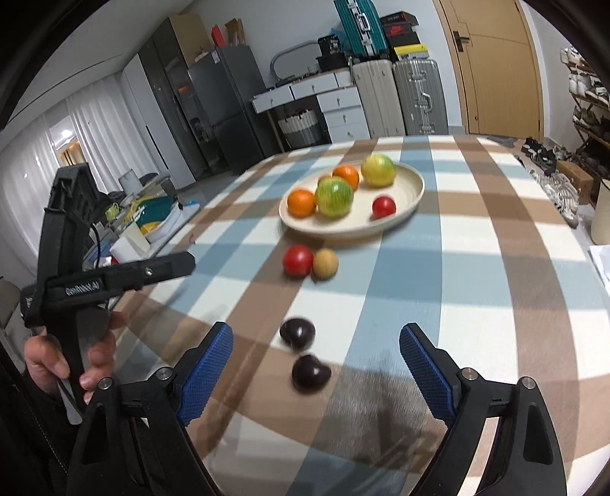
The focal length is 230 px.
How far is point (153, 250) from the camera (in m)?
0.709
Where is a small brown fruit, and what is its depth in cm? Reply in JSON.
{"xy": [325, 263], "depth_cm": 21.5}
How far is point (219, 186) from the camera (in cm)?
241.6
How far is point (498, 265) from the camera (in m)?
0.173
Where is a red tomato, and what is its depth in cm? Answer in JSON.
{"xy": [383, 206], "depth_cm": 24.5}
